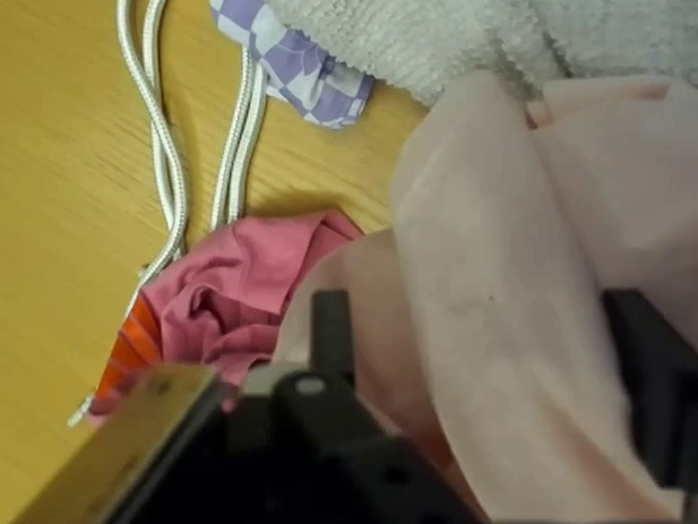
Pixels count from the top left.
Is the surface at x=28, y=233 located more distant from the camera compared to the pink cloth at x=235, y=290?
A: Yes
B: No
A
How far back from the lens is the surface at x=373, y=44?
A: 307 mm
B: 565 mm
A
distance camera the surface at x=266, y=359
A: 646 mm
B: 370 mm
B
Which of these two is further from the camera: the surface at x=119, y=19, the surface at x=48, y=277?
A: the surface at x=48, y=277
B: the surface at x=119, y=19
A
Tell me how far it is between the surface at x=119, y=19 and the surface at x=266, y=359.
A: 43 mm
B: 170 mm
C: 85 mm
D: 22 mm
B
